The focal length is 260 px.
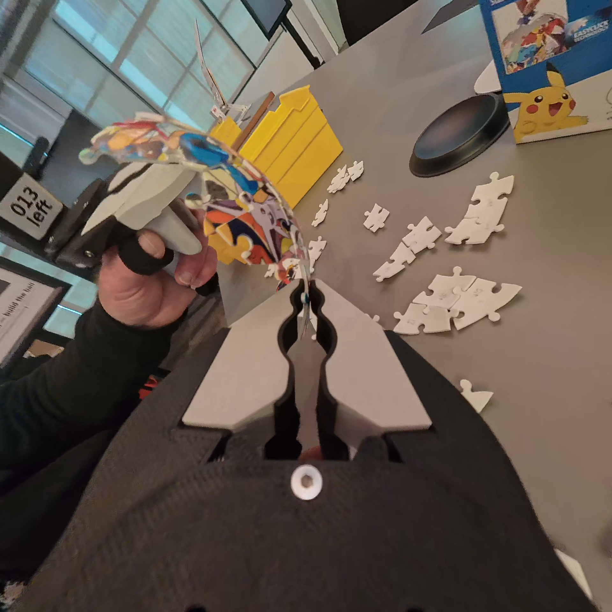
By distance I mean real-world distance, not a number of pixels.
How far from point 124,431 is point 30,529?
26.2cm

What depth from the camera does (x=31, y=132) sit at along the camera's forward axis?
10.787 ft

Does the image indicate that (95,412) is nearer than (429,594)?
No

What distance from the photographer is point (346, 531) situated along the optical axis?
0.043m

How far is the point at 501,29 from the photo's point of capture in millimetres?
148

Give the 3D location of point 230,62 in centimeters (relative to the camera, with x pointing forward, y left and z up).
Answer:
(382.3, 111.8, 362.8)

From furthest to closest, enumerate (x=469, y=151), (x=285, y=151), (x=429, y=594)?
1. (x=285, y=151)
2. (x=469, y=151)
3. (x=429, y=594)

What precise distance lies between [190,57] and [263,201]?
5.219m

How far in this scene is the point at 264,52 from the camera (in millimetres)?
3759

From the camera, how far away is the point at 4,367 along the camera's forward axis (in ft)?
1.729

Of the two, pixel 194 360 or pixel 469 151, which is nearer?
pixel 194 360

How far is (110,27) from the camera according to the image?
324.8 cm

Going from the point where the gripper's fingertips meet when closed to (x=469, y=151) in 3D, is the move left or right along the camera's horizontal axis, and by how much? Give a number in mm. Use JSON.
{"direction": "right", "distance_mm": 142}

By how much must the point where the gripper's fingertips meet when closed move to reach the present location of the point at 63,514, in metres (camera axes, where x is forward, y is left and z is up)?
(0.064, 0.204, -0.190)

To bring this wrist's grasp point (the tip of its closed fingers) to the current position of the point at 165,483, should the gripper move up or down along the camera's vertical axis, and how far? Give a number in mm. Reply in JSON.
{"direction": "down", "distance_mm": 50}

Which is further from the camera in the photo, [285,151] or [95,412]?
[285,151]

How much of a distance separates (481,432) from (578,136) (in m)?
0.228

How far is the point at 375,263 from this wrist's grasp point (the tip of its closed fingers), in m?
0.120

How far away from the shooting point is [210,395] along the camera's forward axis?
0.070 m

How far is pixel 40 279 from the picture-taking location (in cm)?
61.5

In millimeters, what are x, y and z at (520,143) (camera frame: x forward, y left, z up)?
(199, -167, 126)

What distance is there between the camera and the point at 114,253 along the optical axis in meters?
0.193

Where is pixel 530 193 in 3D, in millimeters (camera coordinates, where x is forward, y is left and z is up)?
(175, -153, 77)

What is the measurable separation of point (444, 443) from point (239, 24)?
5414mm

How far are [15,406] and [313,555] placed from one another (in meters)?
0.459

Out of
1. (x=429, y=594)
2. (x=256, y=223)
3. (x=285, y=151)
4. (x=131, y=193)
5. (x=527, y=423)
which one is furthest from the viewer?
(x=285, y=151)

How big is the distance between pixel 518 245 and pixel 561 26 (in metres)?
0.111
